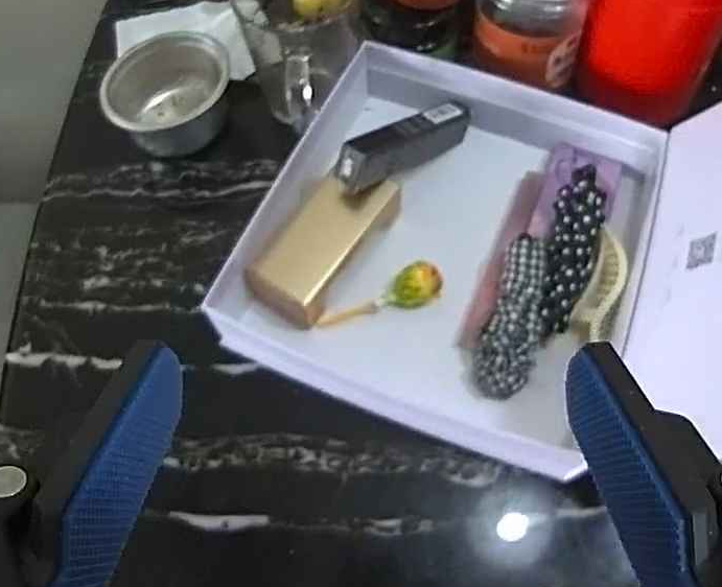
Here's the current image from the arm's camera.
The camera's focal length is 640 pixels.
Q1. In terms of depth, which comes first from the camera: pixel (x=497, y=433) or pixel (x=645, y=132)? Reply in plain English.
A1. pixel (x=497, y=433)

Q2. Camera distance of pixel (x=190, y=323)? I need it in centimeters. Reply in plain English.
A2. It's 40.7 cm away.

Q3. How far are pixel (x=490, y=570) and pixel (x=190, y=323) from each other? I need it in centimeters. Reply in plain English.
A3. My estimate is 23.7 cm.

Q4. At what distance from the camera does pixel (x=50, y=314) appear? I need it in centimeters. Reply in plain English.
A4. Around 41.2 cm.

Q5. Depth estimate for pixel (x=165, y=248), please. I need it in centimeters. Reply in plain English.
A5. About 43.1 cm.

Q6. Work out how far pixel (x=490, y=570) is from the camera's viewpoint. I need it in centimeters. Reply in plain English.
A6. 33.3 cm.

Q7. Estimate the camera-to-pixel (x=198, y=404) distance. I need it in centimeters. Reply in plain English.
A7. 38.3 cm from the camera.

